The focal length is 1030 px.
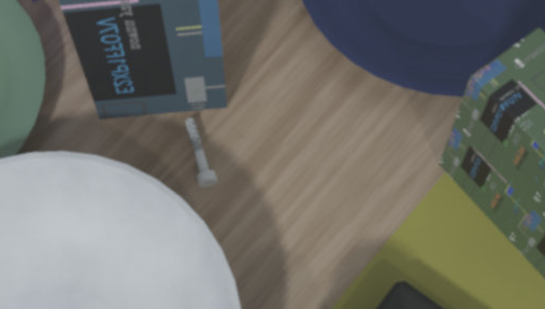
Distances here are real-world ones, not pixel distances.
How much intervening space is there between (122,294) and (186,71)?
0.112m

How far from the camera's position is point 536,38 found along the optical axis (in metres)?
0.443

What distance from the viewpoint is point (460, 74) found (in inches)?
20.79

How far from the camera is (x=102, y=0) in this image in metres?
0.431

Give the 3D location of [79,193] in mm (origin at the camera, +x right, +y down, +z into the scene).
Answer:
(-93, 19, 490)

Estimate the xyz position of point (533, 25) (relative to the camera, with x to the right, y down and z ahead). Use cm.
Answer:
(13.6, -6.8, 54.6)

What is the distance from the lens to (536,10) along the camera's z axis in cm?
55.2

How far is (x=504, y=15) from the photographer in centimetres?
55.3

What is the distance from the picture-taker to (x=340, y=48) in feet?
1.739

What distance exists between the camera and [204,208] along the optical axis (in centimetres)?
51.2

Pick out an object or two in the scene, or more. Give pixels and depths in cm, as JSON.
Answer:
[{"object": "bolt", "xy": [202, 164], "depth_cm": 51.4}]

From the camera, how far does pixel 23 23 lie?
1.768ft
